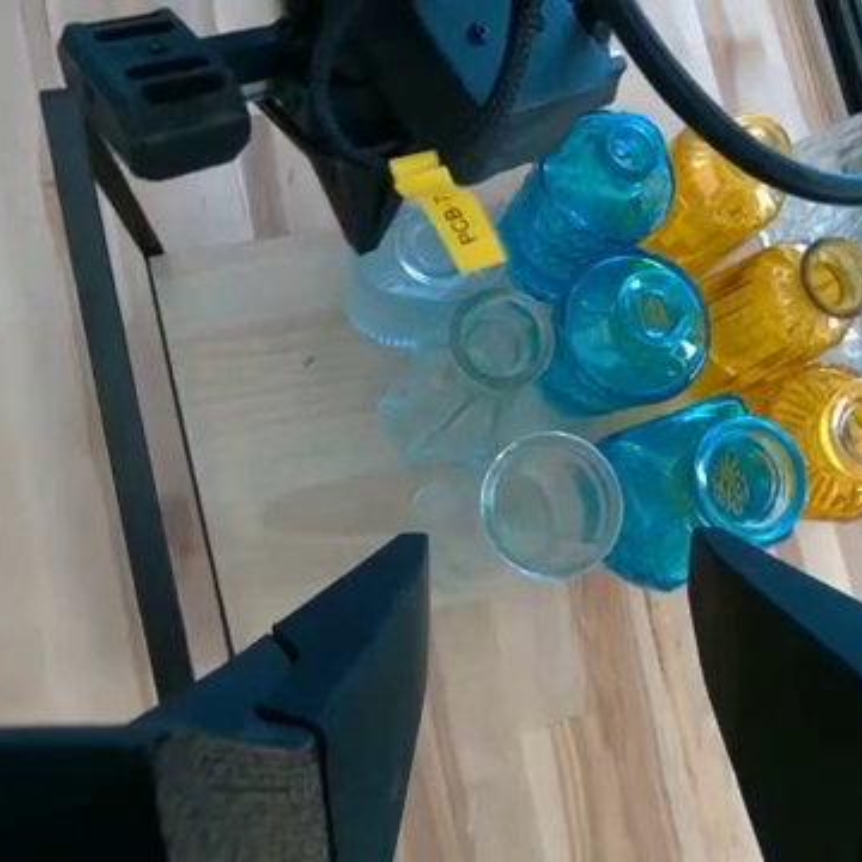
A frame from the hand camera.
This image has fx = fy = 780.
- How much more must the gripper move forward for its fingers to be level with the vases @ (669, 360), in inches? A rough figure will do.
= 8
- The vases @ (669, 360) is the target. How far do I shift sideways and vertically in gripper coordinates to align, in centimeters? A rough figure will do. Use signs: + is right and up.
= (6, -3)
